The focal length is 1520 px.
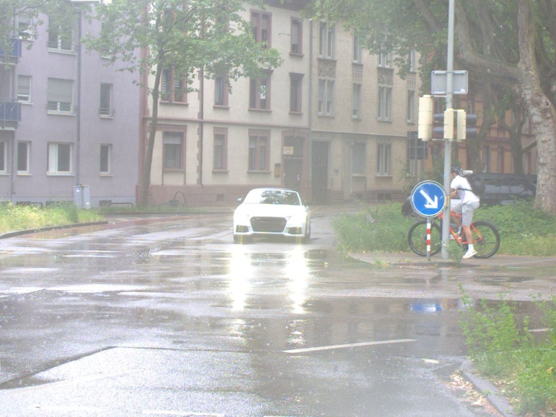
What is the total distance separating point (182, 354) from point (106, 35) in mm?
54068

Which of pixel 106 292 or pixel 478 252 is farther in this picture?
pixel 478 252

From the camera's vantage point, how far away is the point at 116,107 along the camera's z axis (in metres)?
70.4

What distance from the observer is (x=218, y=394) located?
33.1 ft

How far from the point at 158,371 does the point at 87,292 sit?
6.61 m

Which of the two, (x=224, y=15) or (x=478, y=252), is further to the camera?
(x=224, y=15)

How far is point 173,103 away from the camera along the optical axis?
7400 centimetres

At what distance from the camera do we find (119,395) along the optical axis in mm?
9996

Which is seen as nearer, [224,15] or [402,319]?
[402,319]

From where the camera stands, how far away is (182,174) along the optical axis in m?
74.9

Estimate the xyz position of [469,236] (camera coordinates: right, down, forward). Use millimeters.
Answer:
(3846, 569, 30608)

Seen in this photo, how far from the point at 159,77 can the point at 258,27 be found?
8.14 metres

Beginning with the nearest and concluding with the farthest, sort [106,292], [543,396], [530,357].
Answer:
[543,396] < [530,357] < [106,292]

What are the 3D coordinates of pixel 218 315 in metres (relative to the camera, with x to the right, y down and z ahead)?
(-0.60, 1.07, 15.29)

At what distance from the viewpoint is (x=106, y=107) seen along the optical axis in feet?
229

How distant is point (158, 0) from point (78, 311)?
5112 cm

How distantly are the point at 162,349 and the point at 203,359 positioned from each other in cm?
58

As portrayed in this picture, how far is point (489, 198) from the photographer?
3028 centimetres

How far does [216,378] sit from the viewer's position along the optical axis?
1084 centimetres

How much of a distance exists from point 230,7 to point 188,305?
48.8 meters

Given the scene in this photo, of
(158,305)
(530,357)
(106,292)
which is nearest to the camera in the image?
(530,357)

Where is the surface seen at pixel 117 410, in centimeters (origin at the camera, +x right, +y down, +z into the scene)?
(-99, 124, 937)

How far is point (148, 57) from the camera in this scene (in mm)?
65211
